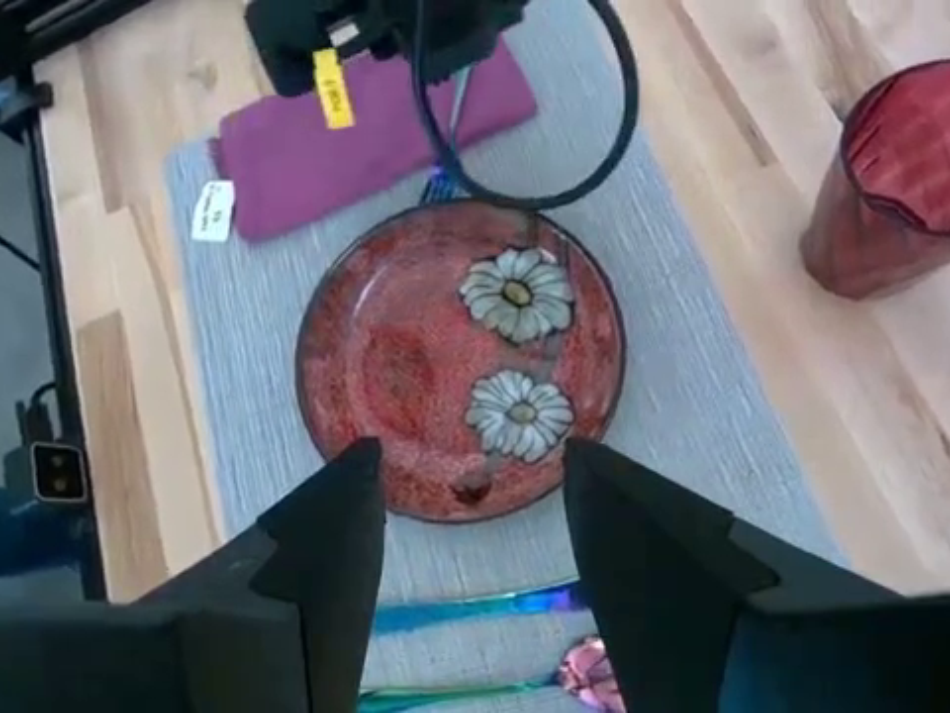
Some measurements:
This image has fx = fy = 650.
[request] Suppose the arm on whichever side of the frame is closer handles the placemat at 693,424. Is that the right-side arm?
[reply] yes
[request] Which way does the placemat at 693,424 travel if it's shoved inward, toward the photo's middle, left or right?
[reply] left
